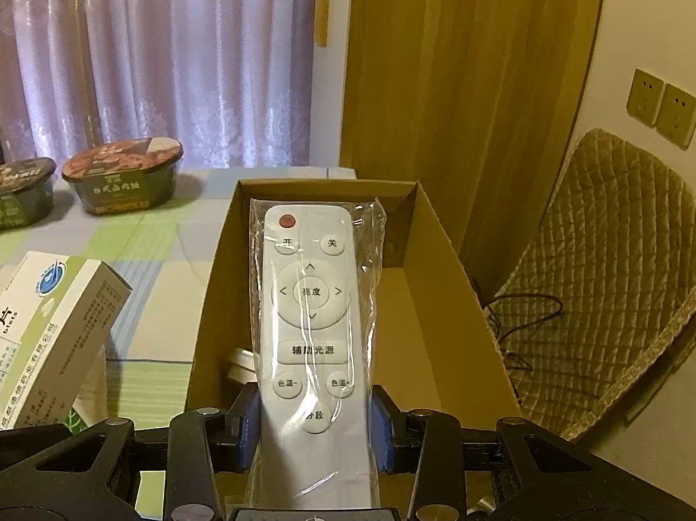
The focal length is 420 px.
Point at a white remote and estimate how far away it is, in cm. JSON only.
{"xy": [313, 440], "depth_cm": 12.6}
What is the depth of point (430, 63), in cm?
64.1
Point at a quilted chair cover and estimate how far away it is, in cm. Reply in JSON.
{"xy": [627, 254], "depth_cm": 53.7}
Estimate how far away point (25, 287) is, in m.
0.163
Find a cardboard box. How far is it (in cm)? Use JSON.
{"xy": [40, 340], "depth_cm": 14.0}
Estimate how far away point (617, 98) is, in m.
0.568
